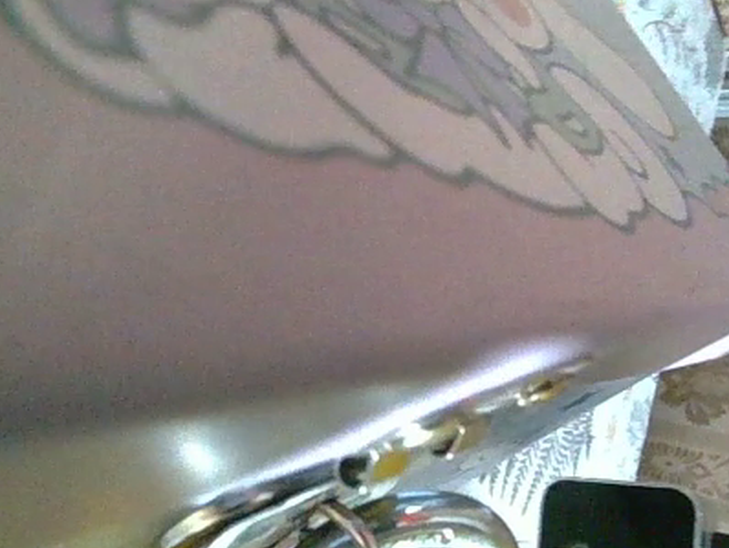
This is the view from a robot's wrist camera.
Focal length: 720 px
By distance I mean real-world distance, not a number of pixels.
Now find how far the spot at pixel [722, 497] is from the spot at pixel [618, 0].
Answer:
Looks like 38cm.
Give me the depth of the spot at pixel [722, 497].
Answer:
52cm, roughly.
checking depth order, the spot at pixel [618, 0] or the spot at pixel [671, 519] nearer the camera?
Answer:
The spot at pixel [671, 519] is closer.
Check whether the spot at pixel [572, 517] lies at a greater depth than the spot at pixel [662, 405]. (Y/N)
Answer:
N
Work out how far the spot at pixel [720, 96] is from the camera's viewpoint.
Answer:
60cm or so.
